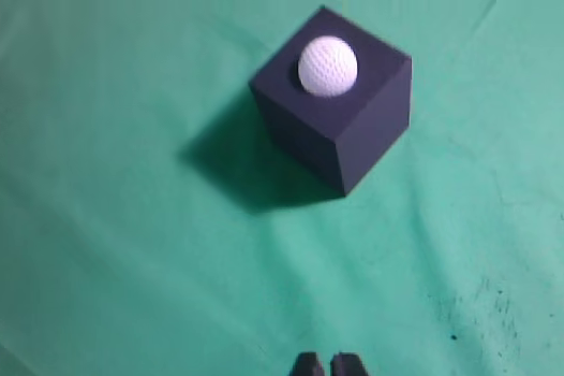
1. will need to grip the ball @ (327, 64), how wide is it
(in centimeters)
Approximately 4.0 centimeters.
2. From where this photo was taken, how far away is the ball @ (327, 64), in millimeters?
Looks like 350 millimeters.
